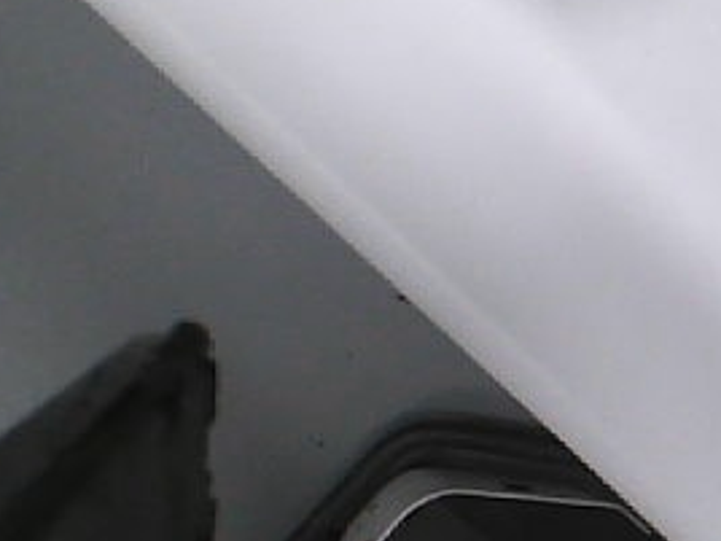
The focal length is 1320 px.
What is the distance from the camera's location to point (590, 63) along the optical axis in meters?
0.234

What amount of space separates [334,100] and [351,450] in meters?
0.788

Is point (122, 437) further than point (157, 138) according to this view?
No

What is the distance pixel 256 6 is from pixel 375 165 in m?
0.035

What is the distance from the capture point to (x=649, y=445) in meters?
0.246

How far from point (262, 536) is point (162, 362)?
0.929 m

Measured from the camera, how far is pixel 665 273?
0.240m

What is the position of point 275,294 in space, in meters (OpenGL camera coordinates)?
(-0.061, -0.017, -1.005)

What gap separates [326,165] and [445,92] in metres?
0.025

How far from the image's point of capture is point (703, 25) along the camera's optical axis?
9.13 inches

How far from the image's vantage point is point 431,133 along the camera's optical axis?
23.8 cm

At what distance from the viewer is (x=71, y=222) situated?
3.298 feet

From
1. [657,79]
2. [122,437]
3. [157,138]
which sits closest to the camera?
[122,437]

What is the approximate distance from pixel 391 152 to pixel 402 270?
0.86 inches

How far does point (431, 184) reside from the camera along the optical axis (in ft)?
0.787

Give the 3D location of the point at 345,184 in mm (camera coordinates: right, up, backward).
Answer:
(-3, 16, -241)

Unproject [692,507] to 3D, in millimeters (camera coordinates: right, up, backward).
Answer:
(62, -44, -247)

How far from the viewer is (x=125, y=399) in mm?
106

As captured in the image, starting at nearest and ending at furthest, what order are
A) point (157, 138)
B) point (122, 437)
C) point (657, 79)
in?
point (122, 437), point (657, 79), point (157, 138)

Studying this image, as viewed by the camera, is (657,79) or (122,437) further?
(657,79)

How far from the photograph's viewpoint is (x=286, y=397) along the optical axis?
1.014 m

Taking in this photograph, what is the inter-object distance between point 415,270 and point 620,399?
0.045 m

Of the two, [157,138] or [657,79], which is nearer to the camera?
[657,79]
